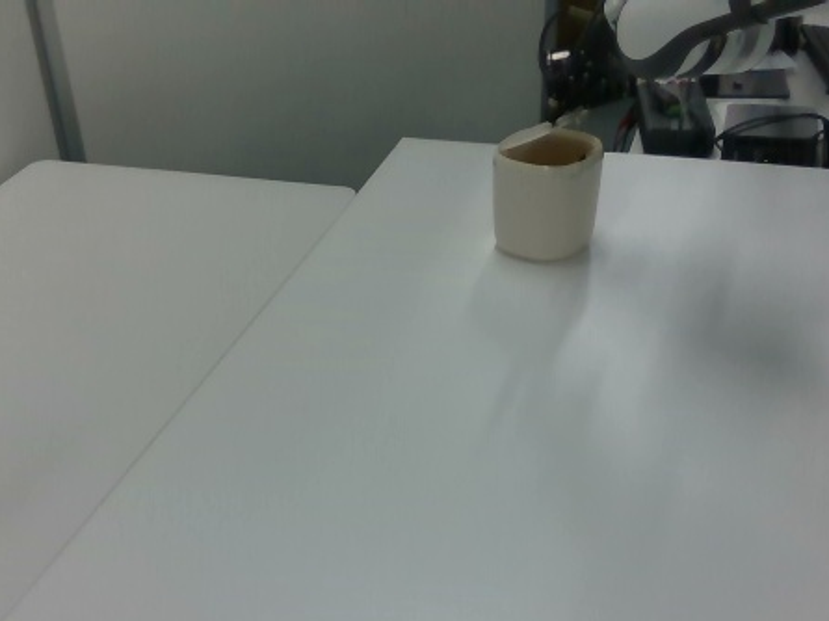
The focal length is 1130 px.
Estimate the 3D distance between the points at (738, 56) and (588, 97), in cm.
25.5
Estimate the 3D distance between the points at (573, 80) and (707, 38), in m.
0.301
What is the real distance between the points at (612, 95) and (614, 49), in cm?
10.9
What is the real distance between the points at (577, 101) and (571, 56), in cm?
7.6
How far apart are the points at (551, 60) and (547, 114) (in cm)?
9.5
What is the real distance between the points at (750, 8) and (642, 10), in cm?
11.8
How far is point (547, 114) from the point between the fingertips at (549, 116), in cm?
1.6
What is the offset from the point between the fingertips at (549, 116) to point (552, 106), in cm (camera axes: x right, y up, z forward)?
-0.1, 0.4, -2.8
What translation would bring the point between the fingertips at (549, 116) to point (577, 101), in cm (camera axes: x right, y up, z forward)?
2.6, 0.5, -4.7
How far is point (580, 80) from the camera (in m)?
1.392
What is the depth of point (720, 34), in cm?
110.6
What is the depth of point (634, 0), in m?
1.162
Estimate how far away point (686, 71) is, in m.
1.181
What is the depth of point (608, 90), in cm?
143.3
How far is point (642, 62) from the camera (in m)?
1.170
